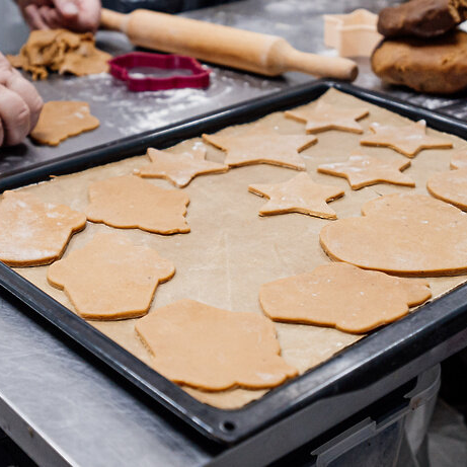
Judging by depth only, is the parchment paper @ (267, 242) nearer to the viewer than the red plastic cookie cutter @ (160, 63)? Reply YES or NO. YES
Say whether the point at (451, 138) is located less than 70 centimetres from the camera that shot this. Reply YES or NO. NO
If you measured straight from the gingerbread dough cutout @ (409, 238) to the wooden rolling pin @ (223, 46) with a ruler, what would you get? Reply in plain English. Straight-line distance, the gingerbread dough cutout @ (409, 238) to the wooden rolling pin @ (223, 46): 47.3 centimetres.
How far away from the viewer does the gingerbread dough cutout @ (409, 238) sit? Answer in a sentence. Judging by eye, the gingerbread dough cutout @ (409, 238) is 80.2 centimetres from the camera.
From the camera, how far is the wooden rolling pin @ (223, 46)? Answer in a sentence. Measured from the camera, the wooden rolling pin @ (223, 46) is 119.2 centimetres away.
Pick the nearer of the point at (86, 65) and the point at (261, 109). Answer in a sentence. Looking at the point at (86, 65) and the point at (261, 109), what sits nearer the lens is the point at (261, 109).
